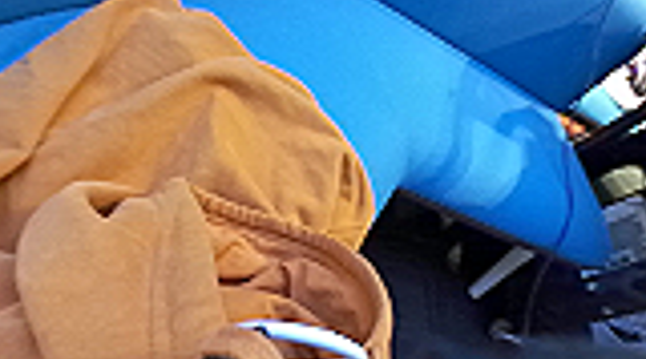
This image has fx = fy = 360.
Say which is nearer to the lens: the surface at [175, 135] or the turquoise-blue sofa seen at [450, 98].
The surface at [175, 135]

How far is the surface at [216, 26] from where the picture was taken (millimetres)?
~480 millimetres

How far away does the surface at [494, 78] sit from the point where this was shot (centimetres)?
~104.4 centimetres

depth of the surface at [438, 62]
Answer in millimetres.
~919 millimetres

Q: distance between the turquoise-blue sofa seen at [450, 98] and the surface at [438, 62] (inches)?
~5.0 inches

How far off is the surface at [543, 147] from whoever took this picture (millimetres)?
~952 millimetres

